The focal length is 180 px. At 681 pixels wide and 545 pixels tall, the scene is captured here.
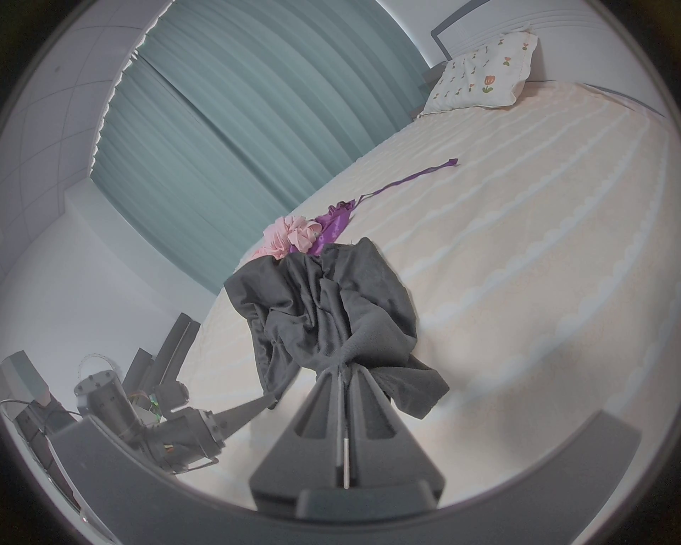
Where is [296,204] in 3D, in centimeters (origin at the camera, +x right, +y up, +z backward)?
(-38.0, 60.0, -153.7)

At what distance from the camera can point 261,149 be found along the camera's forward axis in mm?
1222

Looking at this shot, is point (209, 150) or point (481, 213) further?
point (209, 150)

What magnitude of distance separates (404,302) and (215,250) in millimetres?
2199

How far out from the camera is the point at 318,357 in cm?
21.2

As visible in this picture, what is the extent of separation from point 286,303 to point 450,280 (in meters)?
0.26

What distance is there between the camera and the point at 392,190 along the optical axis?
414 millimetres

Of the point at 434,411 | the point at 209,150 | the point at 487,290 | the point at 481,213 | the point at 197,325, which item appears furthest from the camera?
the point at 197,325

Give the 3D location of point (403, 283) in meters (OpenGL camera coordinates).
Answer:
(0.079, -0.014, -0.219)

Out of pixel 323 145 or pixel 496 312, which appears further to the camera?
pixel 323 145

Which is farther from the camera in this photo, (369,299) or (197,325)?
(197,325)

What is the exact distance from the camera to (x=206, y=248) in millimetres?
1788

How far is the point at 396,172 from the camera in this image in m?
0.48

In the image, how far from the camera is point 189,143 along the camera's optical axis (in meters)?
1.09

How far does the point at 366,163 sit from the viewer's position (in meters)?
0.80

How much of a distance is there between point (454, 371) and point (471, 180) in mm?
298

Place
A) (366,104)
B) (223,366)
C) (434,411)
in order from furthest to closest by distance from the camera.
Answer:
1. (366,104)
2. (223,366)
3. (434,411)

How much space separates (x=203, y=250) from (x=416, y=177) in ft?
7.36

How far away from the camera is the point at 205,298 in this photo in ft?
6.92

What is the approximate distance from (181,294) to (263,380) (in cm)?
245.5

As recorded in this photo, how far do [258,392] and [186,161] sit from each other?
195.4 cm

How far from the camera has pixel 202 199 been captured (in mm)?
1436

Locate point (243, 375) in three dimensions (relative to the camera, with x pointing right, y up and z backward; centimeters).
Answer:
(-19.3, -20.7, -31.5)
